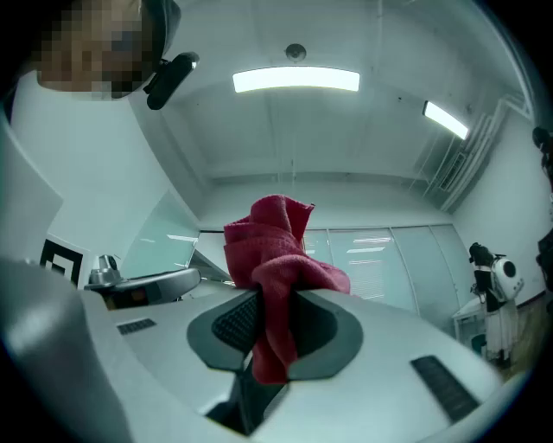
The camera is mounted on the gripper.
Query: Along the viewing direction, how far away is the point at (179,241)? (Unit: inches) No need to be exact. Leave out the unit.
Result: 54
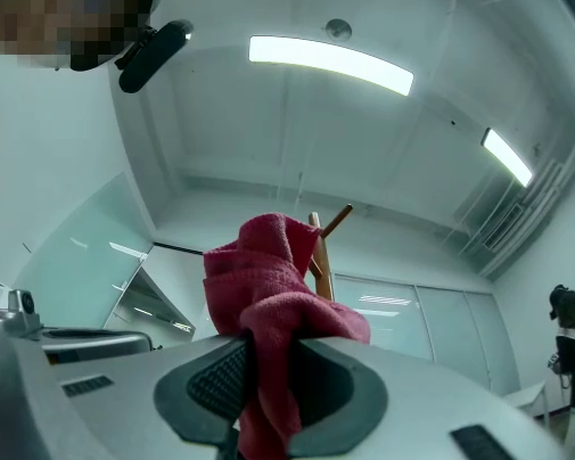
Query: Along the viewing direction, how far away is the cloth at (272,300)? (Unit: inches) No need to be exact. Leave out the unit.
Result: 4
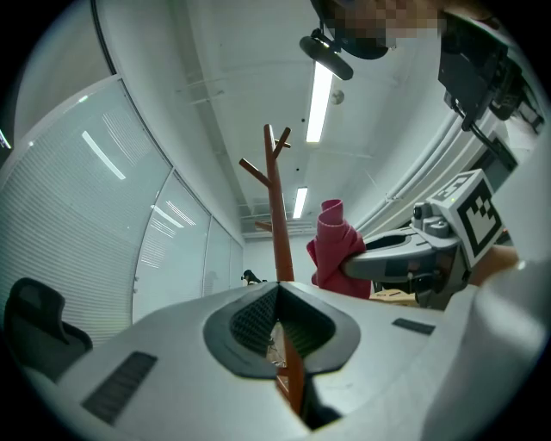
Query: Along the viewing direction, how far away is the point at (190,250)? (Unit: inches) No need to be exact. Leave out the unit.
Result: 56
